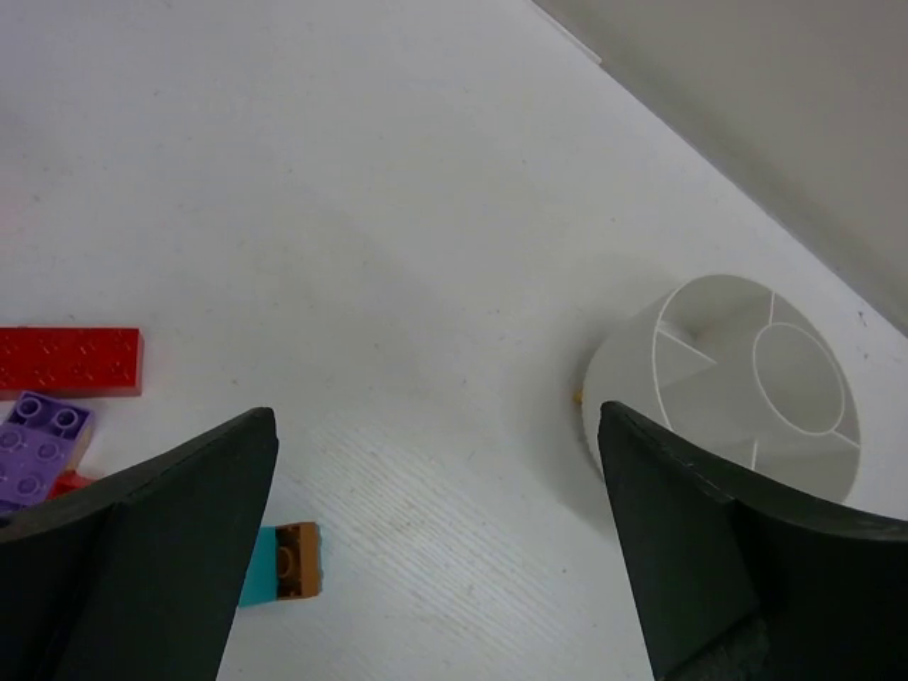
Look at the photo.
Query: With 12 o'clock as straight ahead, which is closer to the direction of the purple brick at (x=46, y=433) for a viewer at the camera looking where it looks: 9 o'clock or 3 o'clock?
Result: 9 o'clock
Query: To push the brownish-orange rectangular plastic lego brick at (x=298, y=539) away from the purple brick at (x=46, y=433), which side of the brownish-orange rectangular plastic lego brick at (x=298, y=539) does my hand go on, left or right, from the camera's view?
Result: Left
